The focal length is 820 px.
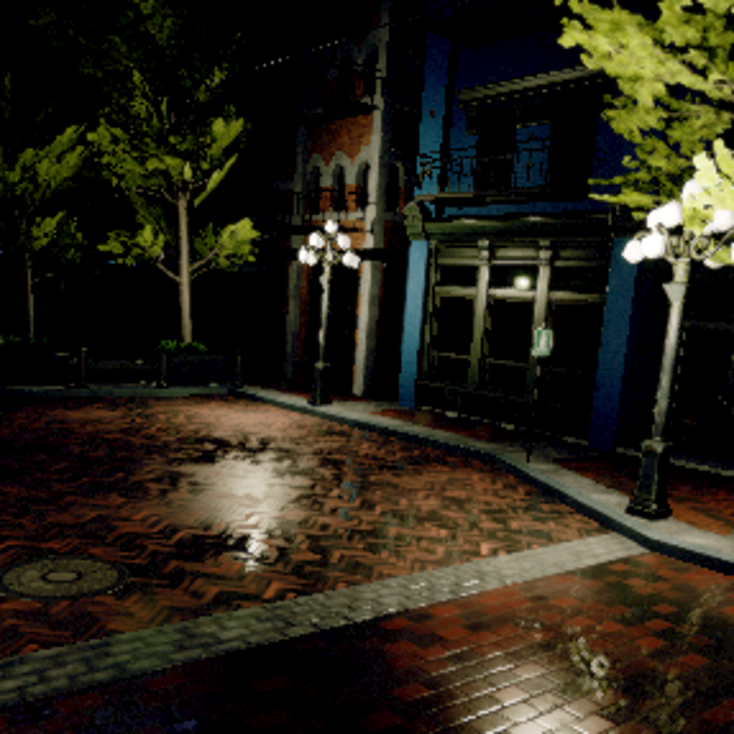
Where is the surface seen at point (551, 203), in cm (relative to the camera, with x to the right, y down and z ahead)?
(335, -290, 1537)

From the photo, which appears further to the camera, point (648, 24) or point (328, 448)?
point (328, 448)

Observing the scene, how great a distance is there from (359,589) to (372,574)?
0.46m

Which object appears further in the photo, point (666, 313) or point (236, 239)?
point (236, 239)

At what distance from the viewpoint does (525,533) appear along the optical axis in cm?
871

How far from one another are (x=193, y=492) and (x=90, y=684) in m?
4.86

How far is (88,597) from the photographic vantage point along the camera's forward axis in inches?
234

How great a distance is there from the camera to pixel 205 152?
56.3 feet

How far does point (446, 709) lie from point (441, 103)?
14608mm

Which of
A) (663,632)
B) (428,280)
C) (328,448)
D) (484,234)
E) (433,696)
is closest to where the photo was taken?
(433,696)

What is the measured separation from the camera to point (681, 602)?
22.3 ft

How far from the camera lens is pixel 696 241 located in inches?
353

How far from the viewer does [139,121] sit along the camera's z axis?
680 inches

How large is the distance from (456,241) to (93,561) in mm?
11701

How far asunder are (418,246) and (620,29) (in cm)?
908

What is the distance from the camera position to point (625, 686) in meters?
5.09

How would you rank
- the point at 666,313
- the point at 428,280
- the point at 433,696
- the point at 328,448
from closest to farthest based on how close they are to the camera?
the point at 433,696 < the point at 328,448 < the point at 666,313 < the point at 428,280

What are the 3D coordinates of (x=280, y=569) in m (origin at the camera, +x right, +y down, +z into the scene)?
(-0.76, 1.76, 6.93)

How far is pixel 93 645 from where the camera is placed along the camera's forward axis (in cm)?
512

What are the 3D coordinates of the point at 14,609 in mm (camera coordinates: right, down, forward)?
(-2508, 1733, 5633)

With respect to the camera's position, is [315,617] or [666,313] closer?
[315,617]

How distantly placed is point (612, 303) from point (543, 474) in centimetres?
401

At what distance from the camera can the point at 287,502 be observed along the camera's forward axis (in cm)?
928
